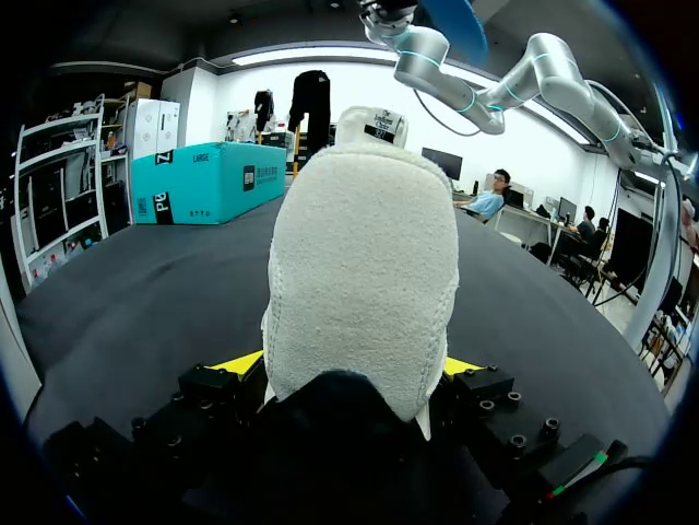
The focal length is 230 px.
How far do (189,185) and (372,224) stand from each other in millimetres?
435

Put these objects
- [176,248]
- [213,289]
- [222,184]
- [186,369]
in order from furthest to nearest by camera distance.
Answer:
[222,184]
[176,248]
[213,289]
[186,369]

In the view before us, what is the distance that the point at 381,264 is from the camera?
64 millimetres

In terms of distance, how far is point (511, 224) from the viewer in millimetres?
2942

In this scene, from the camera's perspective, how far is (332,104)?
101.45 inches

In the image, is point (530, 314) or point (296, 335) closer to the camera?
point (296, 335)

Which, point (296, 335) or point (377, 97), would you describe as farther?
point (377, 97)

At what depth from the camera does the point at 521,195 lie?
2569 millimetres

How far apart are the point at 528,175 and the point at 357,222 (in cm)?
425.0

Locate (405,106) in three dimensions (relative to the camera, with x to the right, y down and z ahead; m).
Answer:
(0.795, -2.204, 2.525)

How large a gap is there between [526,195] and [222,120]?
16.425 ft

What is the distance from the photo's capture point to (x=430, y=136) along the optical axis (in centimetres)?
267.1

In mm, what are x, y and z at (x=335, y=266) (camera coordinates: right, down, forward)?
(-3, 0, 64)

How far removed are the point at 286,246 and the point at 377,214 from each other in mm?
28

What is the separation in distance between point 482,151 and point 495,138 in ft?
1.196

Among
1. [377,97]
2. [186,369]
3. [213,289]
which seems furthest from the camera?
[377,97]

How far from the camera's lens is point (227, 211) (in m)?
0.392

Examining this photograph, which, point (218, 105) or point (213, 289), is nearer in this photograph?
point (213, 289)

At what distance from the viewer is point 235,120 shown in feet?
8.897

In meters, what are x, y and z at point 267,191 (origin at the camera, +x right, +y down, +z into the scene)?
(-0.217, -0.204, 0.572)

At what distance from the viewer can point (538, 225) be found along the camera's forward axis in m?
2.863

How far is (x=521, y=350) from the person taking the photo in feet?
0.491

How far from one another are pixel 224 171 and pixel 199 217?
101mm
